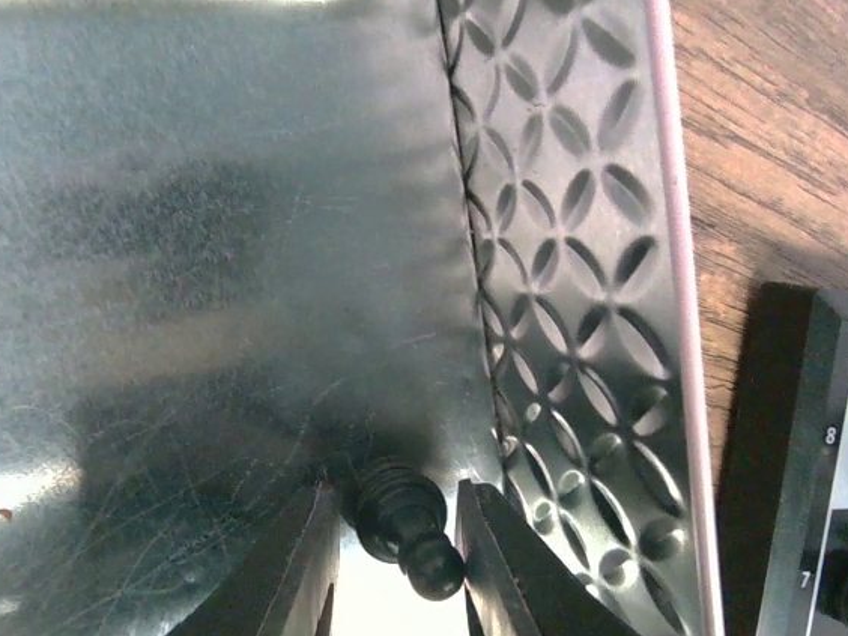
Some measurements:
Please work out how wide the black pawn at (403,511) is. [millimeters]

Looks like 14mm.

